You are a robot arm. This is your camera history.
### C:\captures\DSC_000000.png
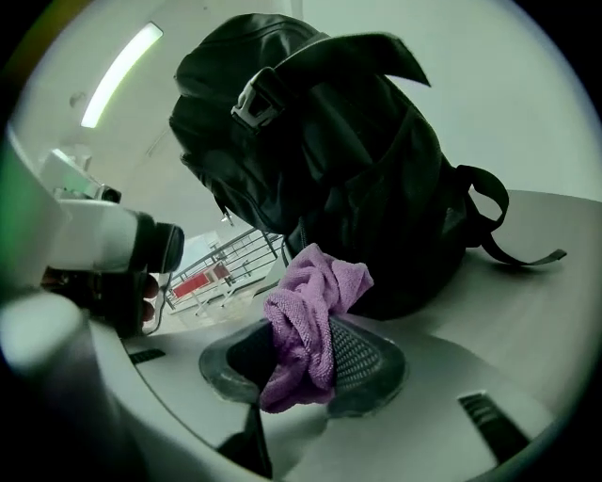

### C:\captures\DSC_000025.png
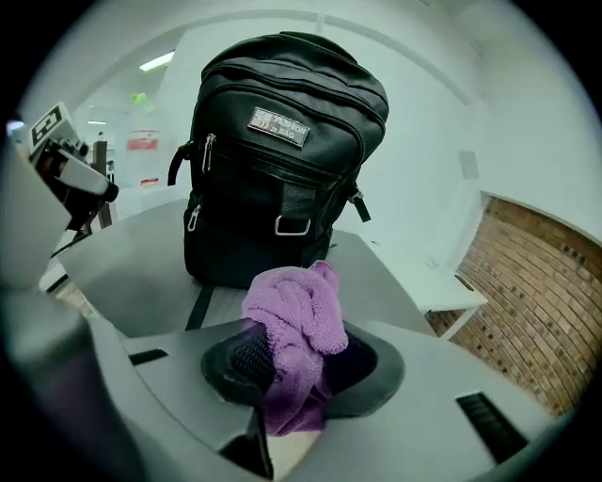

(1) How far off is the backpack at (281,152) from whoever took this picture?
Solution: 135 mm
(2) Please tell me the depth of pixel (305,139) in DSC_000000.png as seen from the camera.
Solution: 107 mm
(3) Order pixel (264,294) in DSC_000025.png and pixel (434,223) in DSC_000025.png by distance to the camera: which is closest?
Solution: Pixel (264,294) in DSC_000025.png
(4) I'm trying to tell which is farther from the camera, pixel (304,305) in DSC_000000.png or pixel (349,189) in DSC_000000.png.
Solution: Pixel (349,189) in DSC_000000.png
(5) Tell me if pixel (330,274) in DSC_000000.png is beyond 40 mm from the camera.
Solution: Yep
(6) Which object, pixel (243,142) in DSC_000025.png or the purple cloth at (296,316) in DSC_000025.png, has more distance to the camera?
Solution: Pixel (243,142) in DSC_000025.png
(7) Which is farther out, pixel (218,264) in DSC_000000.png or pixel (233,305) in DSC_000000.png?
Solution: Pixel (218,264) in DSC_000000.png
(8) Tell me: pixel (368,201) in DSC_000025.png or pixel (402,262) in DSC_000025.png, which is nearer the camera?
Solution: Pixel (402,262) in DSC_000025.png
